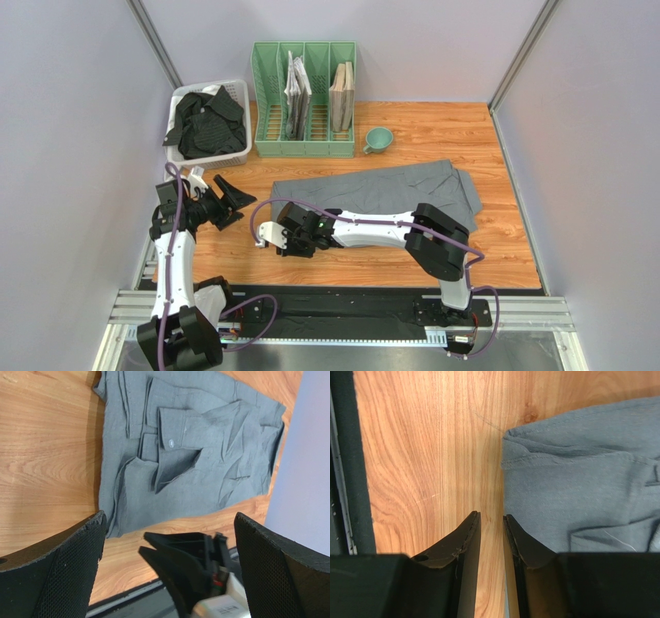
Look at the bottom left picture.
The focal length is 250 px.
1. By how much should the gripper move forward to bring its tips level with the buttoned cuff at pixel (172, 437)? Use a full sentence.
The fingertips would come level with the buttoned cuff at pixel (172, 437) after a forward move of 182 millimeters.
